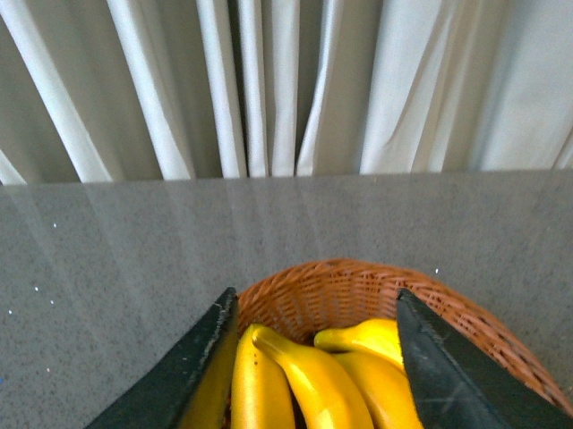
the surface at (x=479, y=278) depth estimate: 15 inches
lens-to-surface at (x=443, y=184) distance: 21 inches
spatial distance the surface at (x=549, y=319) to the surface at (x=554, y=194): 10 inches
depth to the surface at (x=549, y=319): 13 inches
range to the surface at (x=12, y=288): 15 inches
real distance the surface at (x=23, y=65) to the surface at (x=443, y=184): 25 inches
